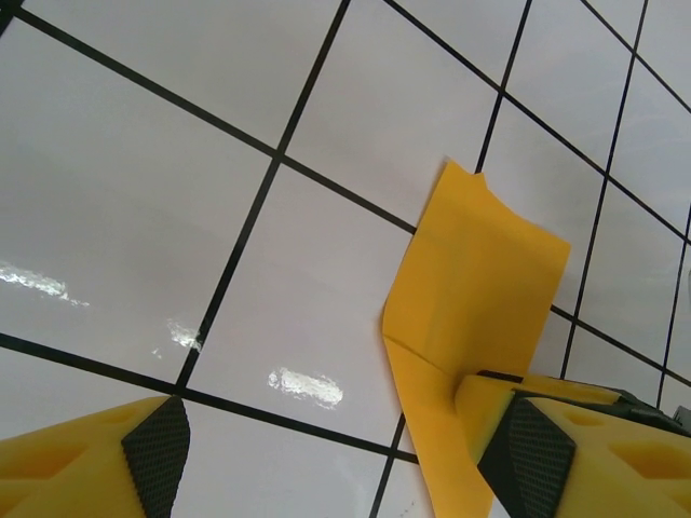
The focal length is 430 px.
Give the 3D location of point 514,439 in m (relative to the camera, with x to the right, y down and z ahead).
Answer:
(0.037, 0.039, 0.093)

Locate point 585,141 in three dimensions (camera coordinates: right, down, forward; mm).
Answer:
(154, -76, 270)

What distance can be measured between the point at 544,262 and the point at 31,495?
0.25 m

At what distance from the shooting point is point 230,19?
0.567 feet

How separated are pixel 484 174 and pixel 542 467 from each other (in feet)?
0.58

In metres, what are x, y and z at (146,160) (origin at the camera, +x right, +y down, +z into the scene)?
(-0.072, -0.037, 0.156)

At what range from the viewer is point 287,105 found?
0.596 ft

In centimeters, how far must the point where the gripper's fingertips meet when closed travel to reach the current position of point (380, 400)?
10.5

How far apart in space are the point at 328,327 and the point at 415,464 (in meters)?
0.08

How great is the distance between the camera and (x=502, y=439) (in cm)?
16.8

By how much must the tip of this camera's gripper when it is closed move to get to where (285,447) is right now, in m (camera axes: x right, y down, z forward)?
(-0.025, 0.041, 0.079)

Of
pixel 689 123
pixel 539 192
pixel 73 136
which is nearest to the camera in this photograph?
pixel 73 136

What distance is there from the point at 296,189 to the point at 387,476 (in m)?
0.13

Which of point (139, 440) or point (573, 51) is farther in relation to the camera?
point (573, 51)

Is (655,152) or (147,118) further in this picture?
(655,152)

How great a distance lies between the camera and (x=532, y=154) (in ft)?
0.81

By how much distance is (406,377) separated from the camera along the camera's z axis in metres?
0.20

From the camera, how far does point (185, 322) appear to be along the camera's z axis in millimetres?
159

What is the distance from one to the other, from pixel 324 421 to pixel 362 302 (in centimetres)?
5.3

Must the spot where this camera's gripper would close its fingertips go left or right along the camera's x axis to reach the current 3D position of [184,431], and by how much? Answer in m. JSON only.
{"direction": "left", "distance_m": 0.036}

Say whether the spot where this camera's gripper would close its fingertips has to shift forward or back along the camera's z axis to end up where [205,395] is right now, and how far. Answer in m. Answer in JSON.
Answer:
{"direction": "forward", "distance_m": 0.066}

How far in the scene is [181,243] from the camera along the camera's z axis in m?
0.16

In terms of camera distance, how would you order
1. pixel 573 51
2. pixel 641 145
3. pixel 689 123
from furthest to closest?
pixel 689 123 → pixel 641 145 → pixel 573 51

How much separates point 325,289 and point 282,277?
0.79 inches

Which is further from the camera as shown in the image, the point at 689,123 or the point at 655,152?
the point at 689,123

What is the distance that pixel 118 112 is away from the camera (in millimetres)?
153

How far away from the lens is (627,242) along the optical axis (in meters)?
0.28
